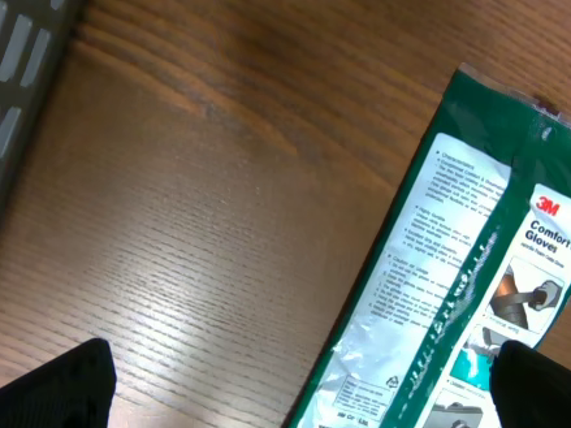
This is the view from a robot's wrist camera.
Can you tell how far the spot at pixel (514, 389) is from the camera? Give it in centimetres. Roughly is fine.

8 cm.

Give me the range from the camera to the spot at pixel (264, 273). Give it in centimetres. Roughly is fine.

26 cm.

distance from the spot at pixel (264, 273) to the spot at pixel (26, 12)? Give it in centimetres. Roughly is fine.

17 cm.

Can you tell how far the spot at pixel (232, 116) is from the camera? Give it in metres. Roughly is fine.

0.25 m.

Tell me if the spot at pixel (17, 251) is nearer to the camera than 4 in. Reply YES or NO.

NO.

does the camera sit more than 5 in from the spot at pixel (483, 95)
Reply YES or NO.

YES.

